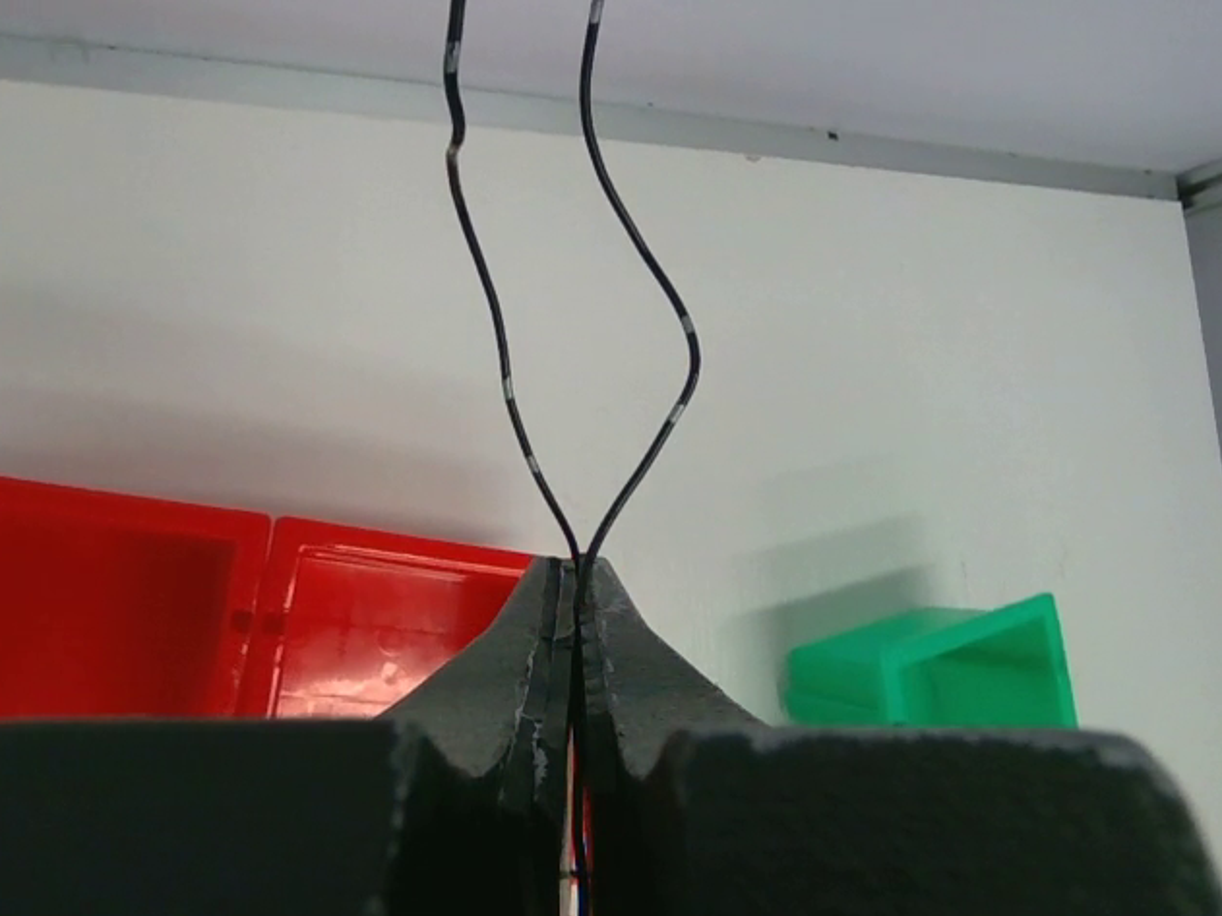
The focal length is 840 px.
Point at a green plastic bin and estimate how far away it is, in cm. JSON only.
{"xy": [880, 659], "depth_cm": 36.8}
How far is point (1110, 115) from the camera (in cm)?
51.8
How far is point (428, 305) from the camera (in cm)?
38.0
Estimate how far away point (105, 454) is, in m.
0.321
